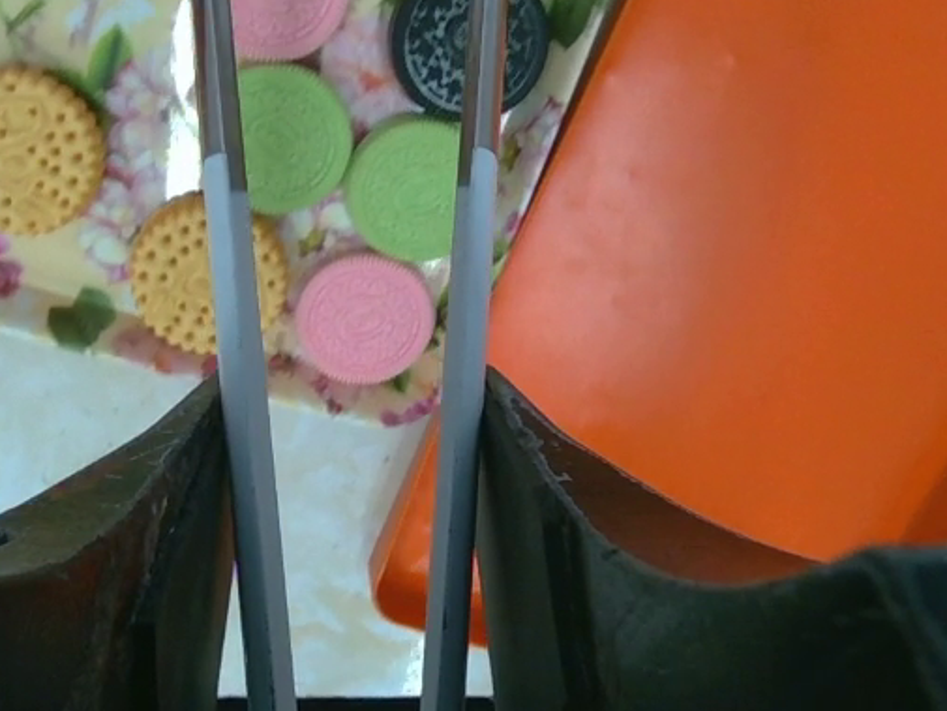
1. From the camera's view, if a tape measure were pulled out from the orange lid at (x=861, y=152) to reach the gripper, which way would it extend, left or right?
left
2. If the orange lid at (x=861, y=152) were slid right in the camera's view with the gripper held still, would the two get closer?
no
